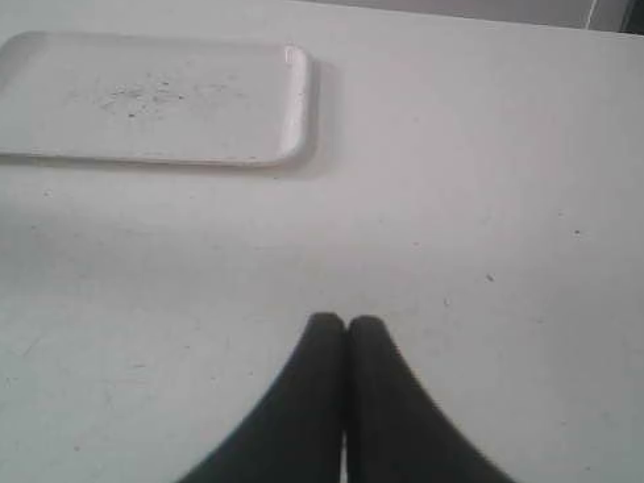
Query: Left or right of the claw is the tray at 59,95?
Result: Left.
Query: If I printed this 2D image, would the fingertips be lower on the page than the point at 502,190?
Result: Yes.
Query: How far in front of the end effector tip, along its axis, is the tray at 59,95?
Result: 39cm.
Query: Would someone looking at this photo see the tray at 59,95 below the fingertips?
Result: No.
